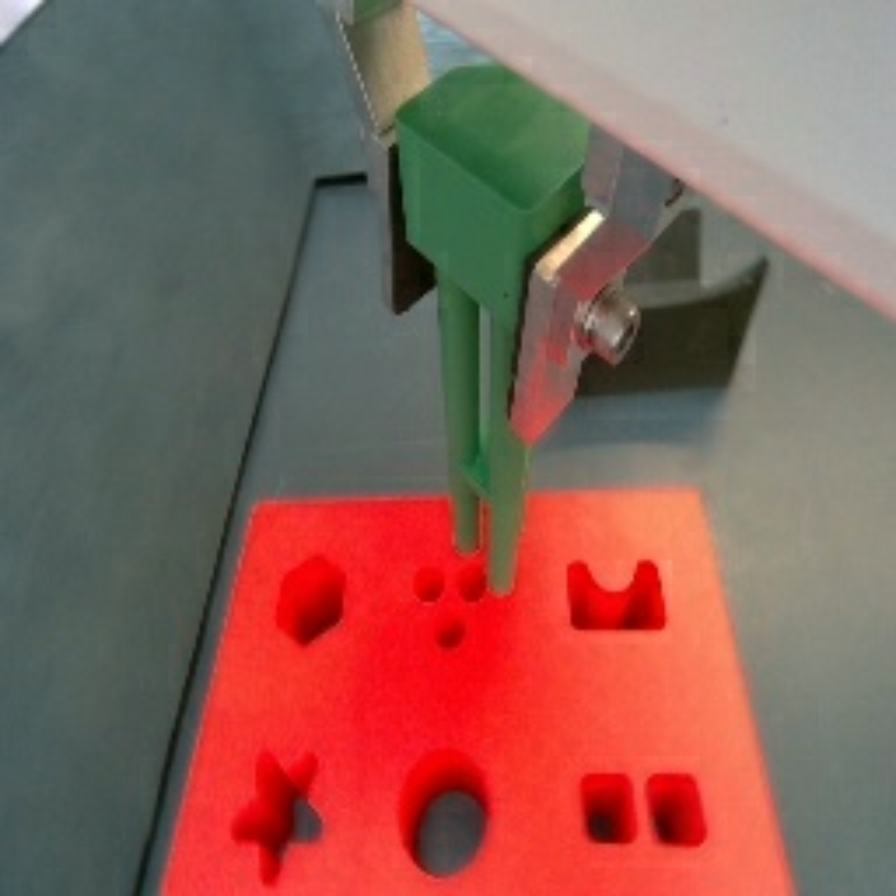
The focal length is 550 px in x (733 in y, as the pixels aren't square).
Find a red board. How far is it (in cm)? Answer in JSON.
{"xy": [365, 670], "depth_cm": 24.3}
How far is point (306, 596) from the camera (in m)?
0.283
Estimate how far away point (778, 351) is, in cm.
37.4
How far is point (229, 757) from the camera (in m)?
0.231
